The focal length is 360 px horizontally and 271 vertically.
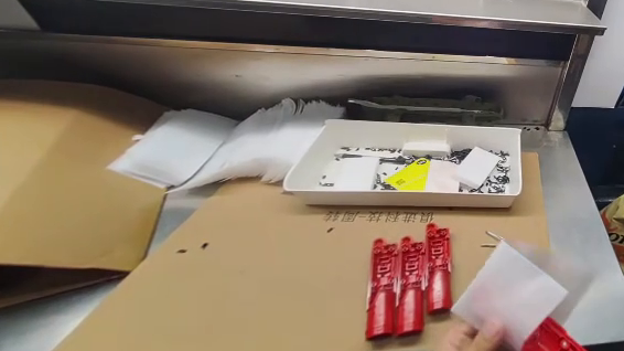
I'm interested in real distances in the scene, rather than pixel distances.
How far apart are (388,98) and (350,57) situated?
0.146 meters

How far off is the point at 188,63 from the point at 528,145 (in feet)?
2.347

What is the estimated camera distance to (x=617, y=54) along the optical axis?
0.536 metres

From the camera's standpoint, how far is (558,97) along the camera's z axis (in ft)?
2.248

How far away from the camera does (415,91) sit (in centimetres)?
76.7

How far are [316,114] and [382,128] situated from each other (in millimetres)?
131

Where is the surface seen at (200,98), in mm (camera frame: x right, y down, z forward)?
(-217, -215, 969)

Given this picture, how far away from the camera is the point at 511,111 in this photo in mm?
800

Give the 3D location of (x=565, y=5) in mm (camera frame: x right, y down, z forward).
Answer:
(367, -369, 472)

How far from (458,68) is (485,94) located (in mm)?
96

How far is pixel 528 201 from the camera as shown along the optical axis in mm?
632

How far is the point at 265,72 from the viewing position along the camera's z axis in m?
0.894

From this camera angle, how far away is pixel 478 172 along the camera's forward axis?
680mm

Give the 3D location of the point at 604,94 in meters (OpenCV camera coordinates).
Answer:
(0.590, -0.203, 0.647)

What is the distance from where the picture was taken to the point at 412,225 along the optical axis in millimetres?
670

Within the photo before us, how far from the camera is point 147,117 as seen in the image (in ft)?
3.182

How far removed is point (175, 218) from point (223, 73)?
0.356m
